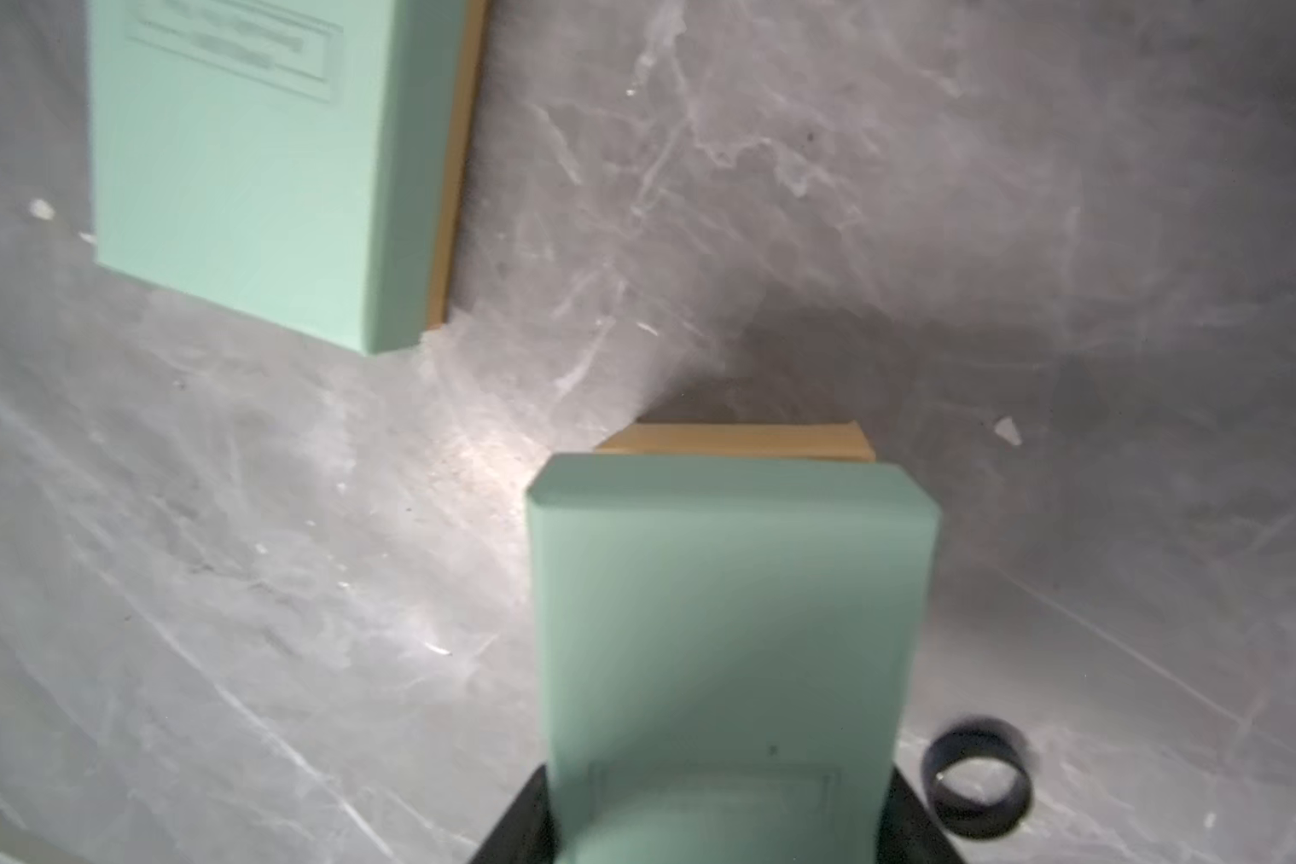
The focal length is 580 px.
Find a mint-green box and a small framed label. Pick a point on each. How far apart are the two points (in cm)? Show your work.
Mint-green box: pixel (281, 86), depth ≈ 8.7 cm
Small framed label: pixel (223, 29), depth ≈ 8.6 cm
Gap in the image plane ≈ 1.1 cm
Depth gap = 8.7 − 8.6 = 0.1 cm
Straight-line distance = √(gap in the image plane² + depth gap²) = √(1.1² + 0.1²) = 1.1 cm
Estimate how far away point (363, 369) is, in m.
0.128
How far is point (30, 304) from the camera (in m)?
0.134
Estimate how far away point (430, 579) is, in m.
0.140
